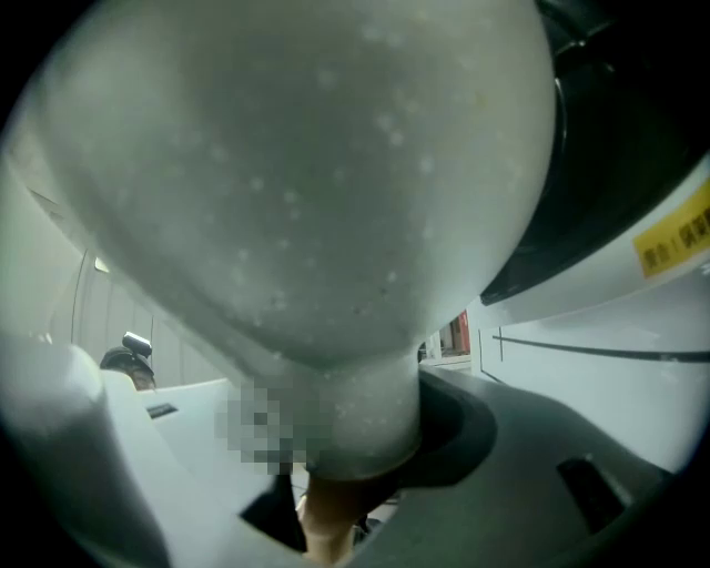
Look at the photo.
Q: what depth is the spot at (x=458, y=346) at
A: From where the picture was taken, the spot at (x=458, y=346) is about 155 cm away.
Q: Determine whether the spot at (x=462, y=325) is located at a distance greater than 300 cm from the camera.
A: no
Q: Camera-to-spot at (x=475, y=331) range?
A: In this image, the depth of the spot at (x=475, y=331) is roughly 30 cm.
